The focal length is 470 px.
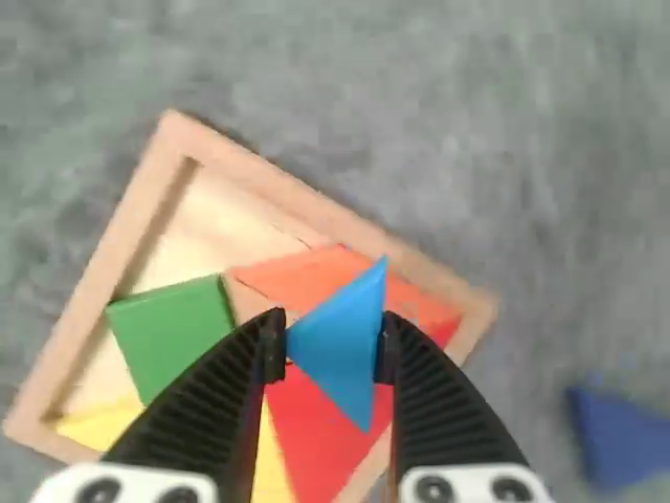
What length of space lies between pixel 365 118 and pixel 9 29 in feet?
0.351

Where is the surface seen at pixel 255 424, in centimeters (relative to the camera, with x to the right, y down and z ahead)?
(-1.8, 3.5, 9.6)

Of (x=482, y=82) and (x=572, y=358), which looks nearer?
(x=482, y=82)

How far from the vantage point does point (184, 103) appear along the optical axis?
14.4 cm

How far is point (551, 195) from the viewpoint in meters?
0.165

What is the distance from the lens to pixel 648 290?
178 mm

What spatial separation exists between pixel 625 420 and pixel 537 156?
0.361 ft

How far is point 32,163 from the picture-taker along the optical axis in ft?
0.472

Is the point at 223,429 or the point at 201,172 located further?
the point at 201,172

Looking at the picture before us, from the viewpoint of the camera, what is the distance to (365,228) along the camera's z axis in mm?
152

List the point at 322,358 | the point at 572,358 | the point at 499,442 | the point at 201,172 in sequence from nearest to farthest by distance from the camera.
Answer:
the point at 499,442, the point at 322,358, the point at 201,172, the point at 572,358

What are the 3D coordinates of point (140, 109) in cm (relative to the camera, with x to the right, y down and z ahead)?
(-6.2, -4.3, 14.4)

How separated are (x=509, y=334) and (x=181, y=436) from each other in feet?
0.422

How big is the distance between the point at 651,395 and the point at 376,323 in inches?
5.44

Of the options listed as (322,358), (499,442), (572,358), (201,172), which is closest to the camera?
(499,442)

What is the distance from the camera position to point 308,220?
0.152 metres

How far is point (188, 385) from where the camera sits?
0.313 feet

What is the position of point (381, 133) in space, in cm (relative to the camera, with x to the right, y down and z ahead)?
(1.2, -3.9, 15.4)

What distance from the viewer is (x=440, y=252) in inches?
6.52

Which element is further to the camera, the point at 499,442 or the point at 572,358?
the point at 572,358

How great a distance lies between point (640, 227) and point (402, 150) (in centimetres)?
9.3

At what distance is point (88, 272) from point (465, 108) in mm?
131

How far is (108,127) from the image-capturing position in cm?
14.4
